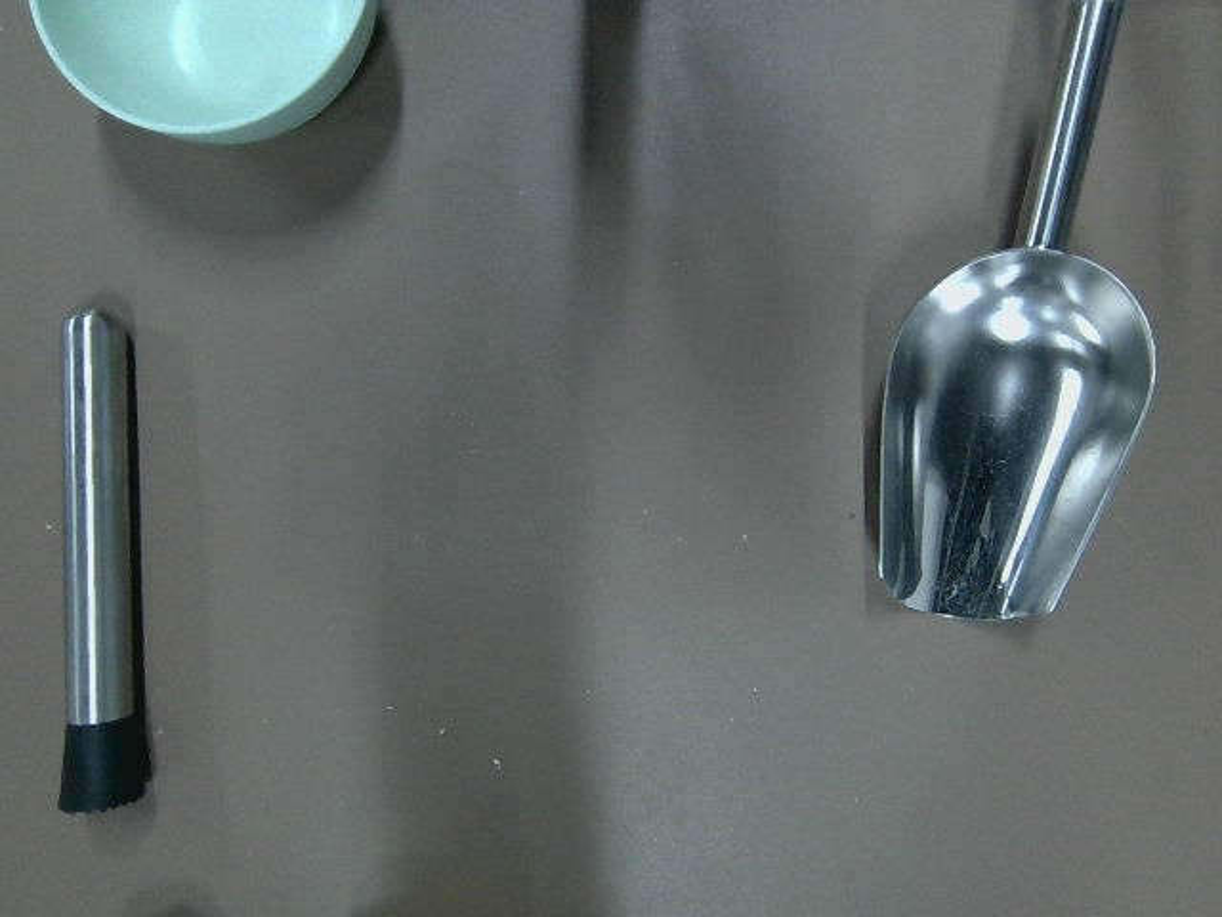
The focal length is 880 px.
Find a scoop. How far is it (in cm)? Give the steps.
Location: (1020, 377)
Edges: (950, 275), (1154, 363)
Span in the image = √((1154 − 950)² + (363 − 275)²) = 222 px
Real span ≈ 8.0 cm
Distance = focal length × real span ÷ span in the image = 880 × 8.0 ÷ 222 = 31.7 cm
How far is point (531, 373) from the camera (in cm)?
37.6
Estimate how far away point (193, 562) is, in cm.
38.2
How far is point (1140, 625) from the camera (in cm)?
36.1
